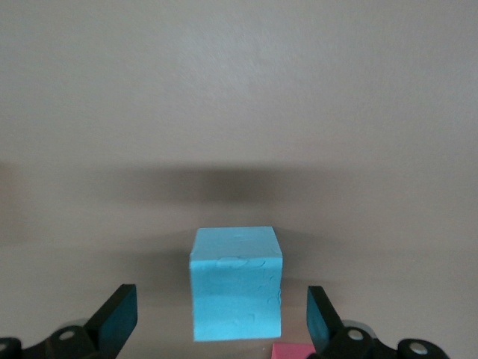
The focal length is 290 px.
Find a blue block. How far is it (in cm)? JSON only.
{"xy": [234, 262], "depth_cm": 18.2}
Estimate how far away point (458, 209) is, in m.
0.246
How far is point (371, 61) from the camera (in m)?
0.218
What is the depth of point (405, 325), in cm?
26.8
